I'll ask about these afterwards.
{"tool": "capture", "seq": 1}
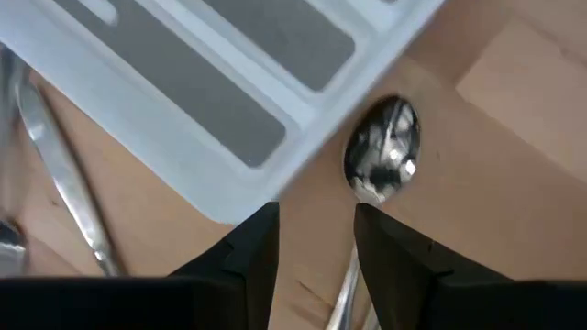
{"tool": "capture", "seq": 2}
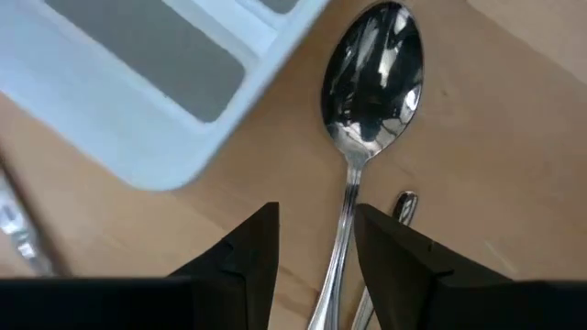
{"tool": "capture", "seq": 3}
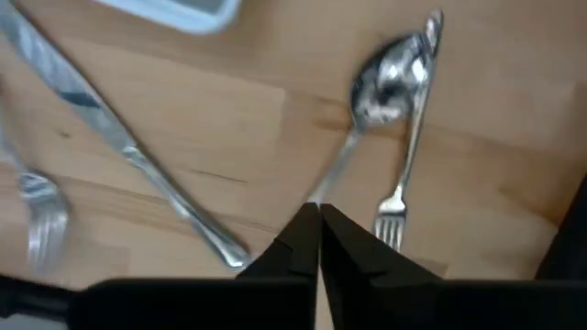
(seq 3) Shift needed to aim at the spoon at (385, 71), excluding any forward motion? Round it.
About 5cm right and 4cm up.
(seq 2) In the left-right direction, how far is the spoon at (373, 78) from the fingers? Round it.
For the spoon at (373, 78): 2cm right.
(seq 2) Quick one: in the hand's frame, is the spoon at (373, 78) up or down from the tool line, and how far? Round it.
Target offset 5cm up.
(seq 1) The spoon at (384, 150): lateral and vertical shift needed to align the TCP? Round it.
Just 4cm right and 0cm up.
